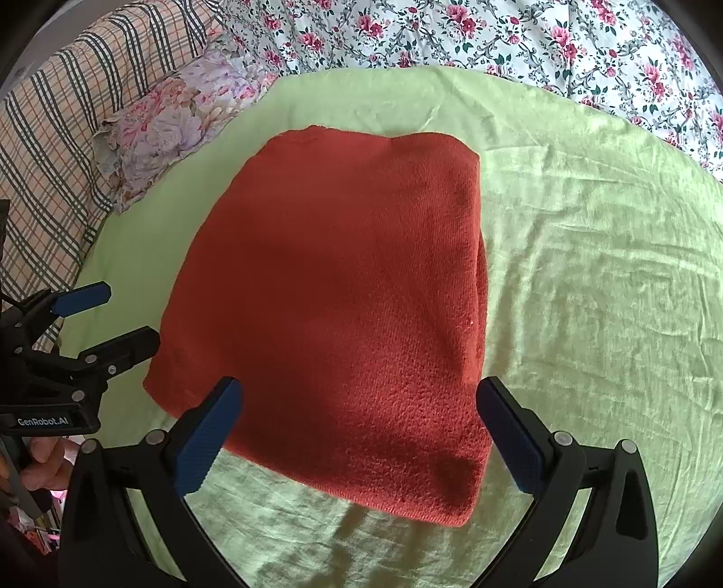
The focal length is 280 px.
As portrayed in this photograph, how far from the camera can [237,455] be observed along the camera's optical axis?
5.56 inches

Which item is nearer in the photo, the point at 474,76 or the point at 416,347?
the point at 416,347

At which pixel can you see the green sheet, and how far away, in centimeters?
(588,272), 16.5 centimeters

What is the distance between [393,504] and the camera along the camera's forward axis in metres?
0.106

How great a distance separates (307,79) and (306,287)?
1.559 feet

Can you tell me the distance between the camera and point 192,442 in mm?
65

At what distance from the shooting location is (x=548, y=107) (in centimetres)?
22.5

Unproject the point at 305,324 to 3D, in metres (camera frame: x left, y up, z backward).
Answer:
(0.030, -0.015, -0.156)

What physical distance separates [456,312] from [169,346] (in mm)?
206

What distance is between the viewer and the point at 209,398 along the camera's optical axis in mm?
86

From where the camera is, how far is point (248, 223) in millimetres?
199

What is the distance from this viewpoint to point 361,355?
5.66 inches

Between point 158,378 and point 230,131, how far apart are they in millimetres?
469

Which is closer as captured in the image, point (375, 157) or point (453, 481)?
point (453, 481)

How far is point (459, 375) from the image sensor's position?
0.127m

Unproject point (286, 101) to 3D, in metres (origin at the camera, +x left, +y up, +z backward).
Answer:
(0.130, 0.352, -0.396)

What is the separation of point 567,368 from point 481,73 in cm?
38.5

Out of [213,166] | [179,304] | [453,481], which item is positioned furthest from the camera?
[213,166]
